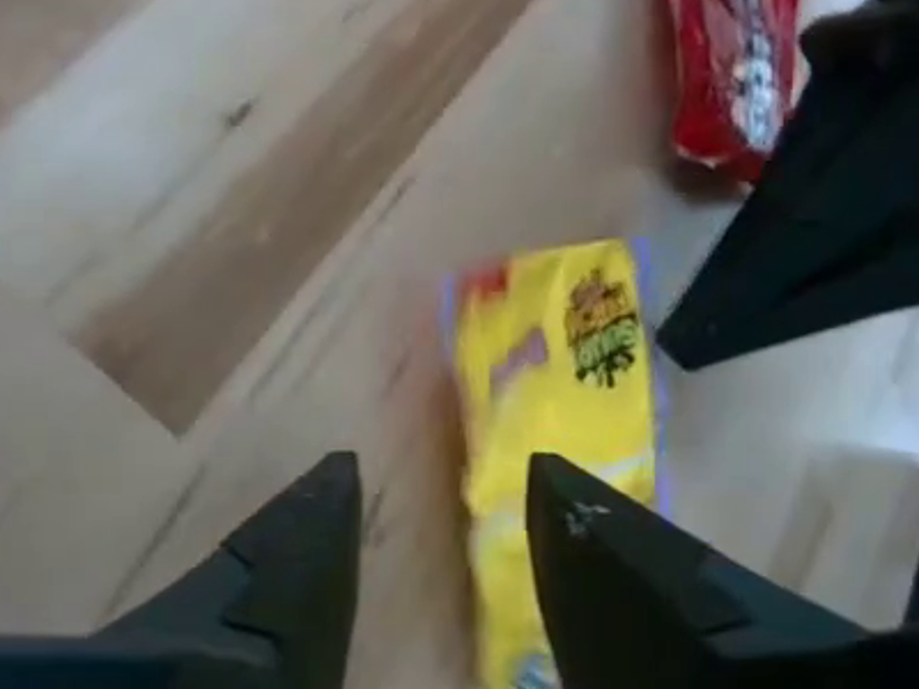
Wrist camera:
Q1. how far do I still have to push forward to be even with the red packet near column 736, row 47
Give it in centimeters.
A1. 10 centimetres

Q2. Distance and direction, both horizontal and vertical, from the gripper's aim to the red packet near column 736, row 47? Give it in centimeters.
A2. 7 centimetres right and 7 centimetres up

